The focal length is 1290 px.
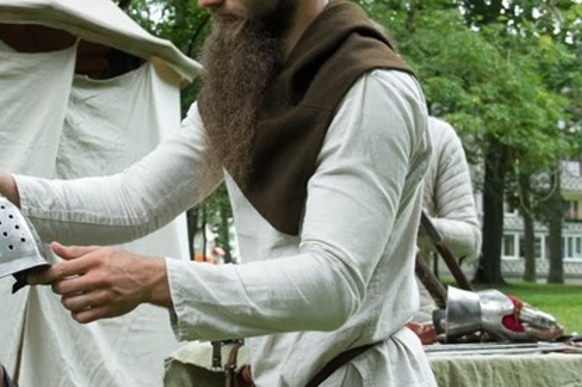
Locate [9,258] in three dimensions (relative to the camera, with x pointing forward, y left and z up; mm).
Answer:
(2059, 454, -106)

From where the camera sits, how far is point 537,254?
63760 millimetres

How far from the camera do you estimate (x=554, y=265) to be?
3800cm

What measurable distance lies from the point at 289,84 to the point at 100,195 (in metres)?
0.47

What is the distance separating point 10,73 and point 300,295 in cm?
412

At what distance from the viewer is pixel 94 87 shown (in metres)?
6.14

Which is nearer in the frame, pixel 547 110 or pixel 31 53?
pixel 31 53

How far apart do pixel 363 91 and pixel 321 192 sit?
0.19 m

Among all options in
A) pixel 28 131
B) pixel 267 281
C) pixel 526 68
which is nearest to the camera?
pixel 267 281

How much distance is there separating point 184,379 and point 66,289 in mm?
1844

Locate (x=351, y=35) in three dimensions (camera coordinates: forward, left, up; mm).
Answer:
(2182, -102, 267)

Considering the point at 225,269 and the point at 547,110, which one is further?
the point at 547,110

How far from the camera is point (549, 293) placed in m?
28.2

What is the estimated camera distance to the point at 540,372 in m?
3.56

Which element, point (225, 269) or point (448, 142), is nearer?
point (225, 269)

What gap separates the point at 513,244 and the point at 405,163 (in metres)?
61.5

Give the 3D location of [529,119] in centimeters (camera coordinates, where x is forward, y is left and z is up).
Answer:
(1438, -263, 81)

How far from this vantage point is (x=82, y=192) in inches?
95.2

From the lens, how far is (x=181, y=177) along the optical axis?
251cm

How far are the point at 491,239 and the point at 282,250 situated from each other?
25.2 meters

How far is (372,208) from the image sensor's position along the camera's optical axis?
2015 mm

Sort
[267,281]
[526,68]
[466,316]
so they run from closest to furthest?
[267,281] < [466,316] < [526,68]

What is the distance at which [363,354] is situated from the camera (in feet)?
7.22
